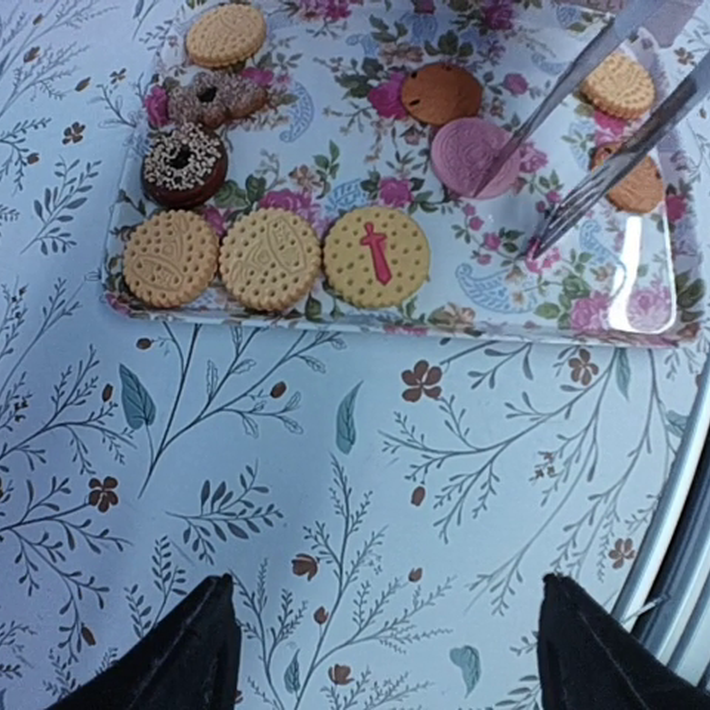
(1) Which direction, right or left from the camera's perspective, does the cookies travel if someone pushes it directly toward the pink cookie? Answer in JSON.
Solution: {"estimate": "right"}
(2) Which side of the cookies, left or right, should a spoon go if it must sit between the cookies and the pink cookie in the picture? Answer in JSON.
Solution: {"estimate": "right"}
